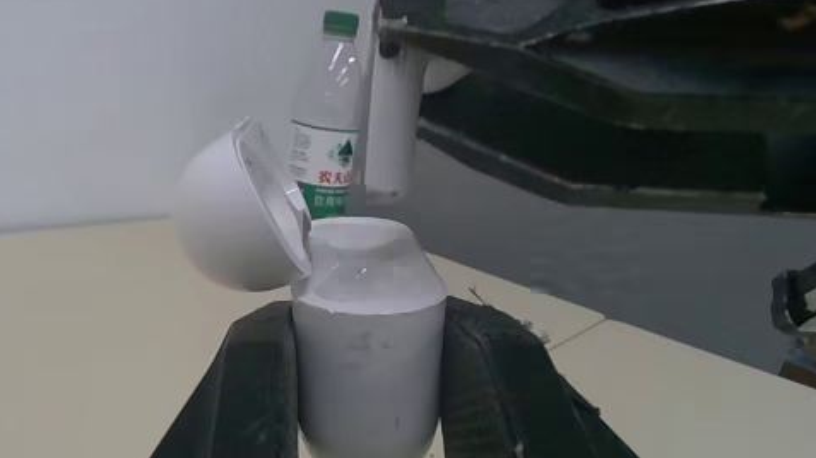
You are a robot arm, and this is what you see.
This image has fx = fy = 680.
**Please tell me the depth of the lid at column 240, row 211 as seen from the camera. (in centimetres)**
Approximately 8 centimetres.

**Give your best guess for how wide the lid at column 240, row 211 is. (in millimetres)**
17 millimetres or so.

